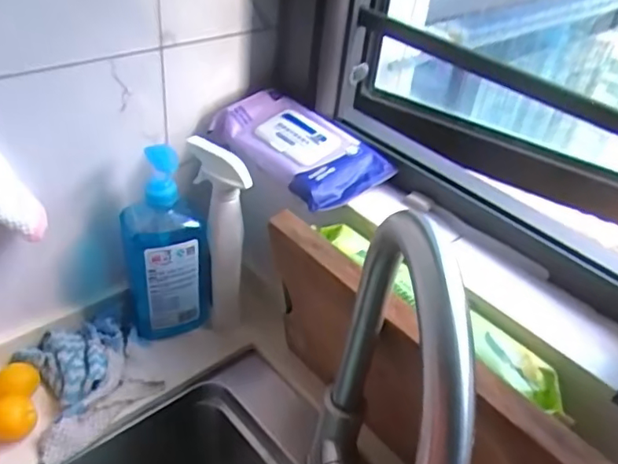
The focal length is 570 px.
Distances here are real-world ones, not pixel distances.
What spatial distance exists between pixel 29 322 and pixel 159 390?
0.585 ft

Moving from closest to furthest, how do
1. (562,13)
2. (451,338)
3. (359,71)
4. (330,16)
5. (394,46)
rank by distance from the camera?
(451,338), (330,16), (359,71), (394,46), (562,13)

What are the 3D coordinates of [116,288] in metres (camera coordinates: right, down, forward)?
(-0.254, 0.074, 0.746)

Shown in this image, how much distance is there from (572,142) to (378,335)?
0.37 meters

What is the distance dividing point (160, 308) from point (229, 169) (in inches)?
8.27

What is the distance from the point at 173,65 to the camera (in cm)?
69.1

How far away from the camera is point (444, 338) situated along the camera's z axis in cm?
29.4

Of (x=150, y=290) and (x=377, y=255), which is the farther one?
(x=150, y=290)

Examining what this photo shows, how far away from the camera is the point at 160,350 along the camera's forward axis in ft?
2.42

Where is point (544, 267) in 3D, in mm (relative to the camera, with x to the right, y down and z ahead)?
(234, 35, 561)

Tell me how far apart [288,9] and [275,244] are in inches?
12.96

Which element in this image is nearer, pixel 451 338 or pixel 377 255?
pixel 451 338

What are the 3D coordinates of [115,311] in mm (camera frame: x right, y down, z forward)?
(-256, 105, 749)

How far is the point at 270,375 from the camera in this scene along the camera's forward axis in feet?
2.87

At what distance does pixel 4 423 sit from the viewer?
2.005 ft

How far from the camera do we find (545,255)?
56.2cm

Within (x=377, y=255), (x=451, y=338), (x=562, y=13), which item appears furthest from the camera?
(x=562, y=13)

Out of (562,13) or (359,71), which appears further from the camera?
(562,13)

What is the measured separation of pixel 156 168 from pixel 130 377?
25.6cm

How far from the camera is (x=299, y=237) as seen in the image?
1.856 feet

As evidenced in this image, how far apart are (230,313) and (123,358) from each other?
0.489 feet

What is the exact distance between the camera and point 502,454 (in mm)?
486

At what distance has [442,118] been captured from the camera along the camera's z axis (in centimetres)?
74.7
